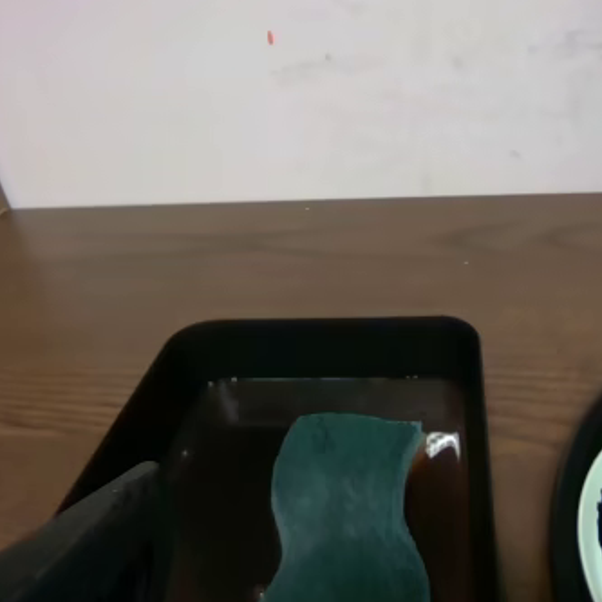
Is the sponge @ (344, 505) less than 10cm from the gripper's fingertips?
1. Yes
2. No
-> 2
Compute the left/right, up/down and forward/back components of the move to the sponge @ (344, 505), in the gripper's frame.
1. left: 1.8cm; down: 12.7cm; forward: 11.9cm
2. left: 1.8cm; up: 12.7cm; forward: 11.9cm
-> 1
